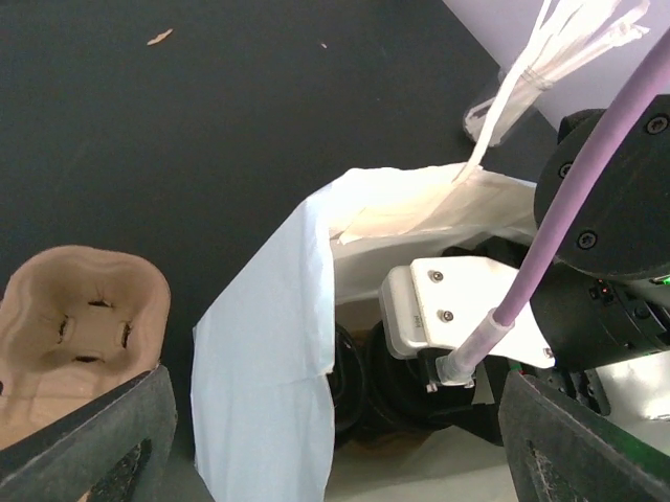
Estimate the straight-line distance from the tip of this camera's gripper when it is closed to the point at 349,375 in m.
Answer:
0.197

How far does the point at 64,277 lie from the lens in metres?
0.303

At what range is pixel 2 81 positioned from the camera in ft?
1.315

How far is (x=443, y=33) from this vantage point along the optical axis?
698mm

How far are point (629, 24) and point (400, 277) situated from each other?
465 millimetres

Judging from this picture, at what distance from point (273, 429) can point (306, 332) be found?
0.048 metres

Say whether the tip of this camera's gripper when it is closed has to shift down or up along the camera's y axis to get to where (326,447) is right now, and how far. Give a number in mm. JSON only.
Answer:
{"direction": "down", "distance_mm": 25}

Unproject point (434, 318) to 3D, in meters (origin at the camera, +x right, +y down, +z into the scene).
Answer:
(0.045, 0.029, 0.186)

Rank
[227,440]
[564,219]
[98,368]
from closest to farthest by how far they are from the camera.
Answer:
[564,219] → [227,440] → [98,368]

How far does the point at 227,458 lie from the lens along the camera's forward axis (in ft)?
0.629

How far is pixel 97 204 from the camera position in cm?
38.1

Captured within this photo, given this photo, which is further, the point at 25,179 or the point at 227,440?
the point at 25,179

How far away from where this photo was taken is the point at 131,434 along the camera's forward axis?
77mm

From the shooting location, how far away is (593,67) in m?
0.656

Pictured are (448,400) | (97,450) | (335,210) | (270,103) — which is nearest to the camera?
(97,450)

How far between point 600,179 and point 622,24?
0.463 meters

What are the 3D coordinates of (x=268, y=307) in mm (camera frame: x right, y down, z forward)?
(-27, 21, 160)

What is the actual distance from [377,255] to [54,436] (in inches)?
7.63

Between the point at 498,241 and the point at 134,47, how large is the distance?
18.37 inches

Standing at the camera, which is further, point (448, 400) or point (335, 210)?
point (448, 400)

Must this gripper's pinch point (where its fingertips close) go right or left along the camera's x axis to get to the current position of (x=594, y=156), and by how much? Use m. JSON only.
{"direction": "right", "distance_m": 0.063}

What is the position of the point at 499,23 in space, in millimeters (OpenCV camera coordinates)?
(296, -419, 735)

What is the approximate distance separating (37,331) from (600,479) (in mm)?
342

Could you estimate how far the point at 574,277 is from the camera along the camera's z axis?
19.7 centimetres

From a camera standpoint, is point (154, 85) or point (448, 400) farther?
point (154, 85)

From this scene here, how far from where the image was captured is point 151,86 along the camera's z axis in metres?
0.456

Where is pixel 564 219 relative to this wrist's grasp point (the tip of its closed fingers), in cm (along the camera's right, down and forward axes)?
(6.3, -4.3, 1.7)
